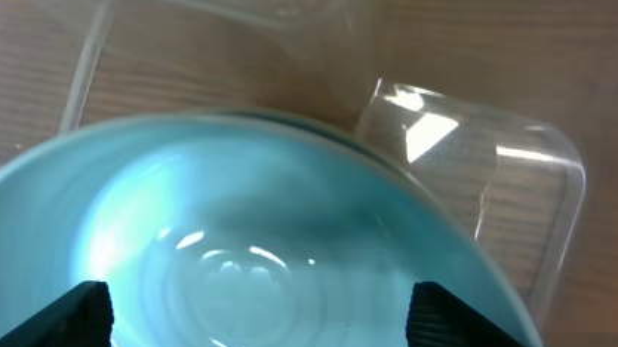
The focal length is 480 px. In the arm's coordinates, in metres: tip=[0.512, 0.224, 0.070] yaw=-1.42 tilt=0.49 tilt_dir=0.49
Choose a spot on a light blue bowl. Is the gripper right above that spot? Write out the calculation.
Light blue bowl: pixel (267, 291)
Going straight down, the gripper lands at: (276, 266)
Offset right in the image ≈ -0.003 m
Offset up in the image ≈ -0.007 m
Image right, in the arm's axes = (cos(yaw), sin(yaw)) = (cos(-1.42), sin(-1.42)) = (0.150, -0.989)
Image up, in the arm's axes = (-sin(yaw), cos(yaw)) = (0.989, 0.150)
Move = offset right × image right + offset up × image up = -0.003 × (0.150, -0.989) + (-0.007) × (0.989, 0.150) = (-0.007, 0.002) m
Target = tip + move = (0.512, 0.224) + (-0.007, 0.002) = (0.505, 0.226) m
Distance to move = √((-0.007)² + 0.002²) = 0.007 m
Lined up (within 0.02 m)? 0.007 < 0.02, so yes
